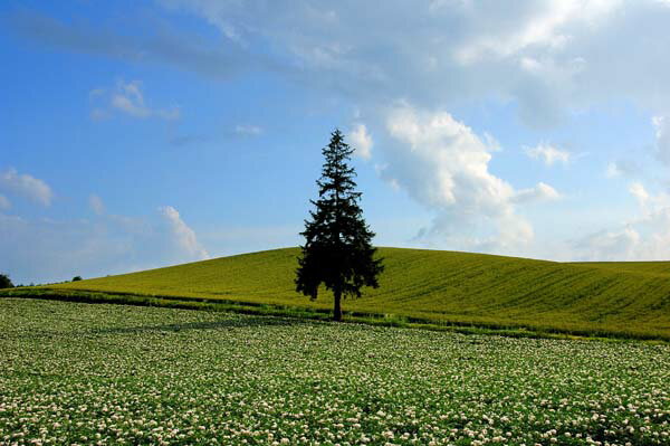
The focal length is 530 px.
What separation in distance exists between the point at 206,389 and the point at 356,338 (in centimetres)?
2153

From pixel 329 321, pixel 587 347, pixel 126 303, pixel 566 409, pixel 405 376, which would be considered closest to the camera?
pixel 566 409

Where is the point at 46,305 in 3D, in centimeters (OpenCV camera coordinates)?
(-3531, 1011, 6444)

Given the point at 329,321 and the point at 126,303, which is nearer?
the point at 329,321

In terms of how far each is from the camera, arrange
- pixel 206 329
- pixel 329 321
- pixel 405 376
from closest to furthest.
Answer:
pixel 405 376
pixel 206 329
pixel 329 321

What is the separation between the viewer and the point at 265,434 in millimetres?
15438

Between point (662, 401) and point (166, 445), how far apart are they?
16.6m

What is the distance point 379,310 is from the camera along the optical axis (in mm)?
59906

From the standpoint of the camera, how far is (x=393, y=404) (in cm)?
1895

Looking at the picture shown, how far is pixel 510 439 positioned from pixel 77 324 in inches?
1795

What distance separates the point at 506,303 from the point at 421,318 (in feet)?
50.8

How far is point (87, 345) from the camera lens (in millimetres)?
38156

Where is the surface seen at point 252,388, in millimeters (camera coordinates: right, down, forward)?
(-3533, 7113, 22672)

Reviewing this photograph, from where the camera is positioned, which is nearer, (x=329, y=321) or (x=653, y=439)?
(x=653, y=439)

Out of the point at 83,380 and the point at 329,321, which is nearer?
the point at 83,380

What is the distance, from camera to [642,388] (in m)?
21.5

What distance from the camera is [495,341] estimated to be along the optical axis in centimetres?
4203

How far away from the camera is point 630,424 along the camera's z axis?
51.6ft

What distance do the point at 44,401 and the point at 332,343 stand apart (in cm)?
2152

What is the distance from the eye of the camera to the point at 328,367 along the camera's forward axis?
28.5m

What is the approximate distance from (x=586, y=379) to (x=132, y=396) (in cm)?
2015

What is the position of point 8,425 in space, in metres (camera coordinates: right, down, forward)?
(-10.94, 6.77, 17.64)

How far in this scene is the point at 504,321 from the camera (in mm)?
53219
